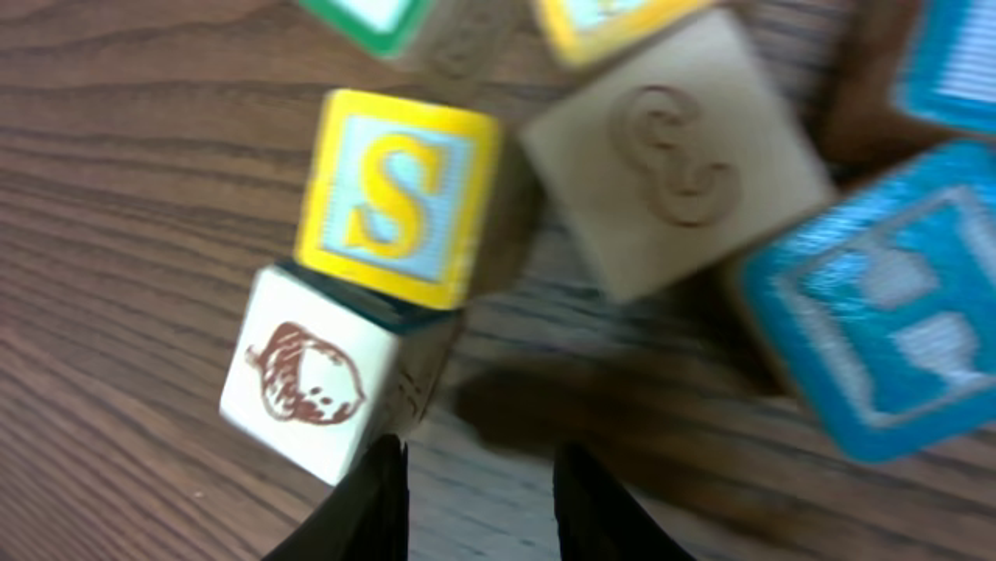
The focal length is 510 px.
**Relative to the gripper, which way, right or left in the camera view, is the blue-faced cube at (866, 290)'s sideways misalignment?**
Right

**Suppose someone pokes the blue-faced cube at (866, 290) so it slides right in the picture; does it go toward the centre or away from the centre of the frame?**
Away from the centre

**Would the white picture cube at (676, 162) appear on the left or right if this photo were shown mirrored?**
Left

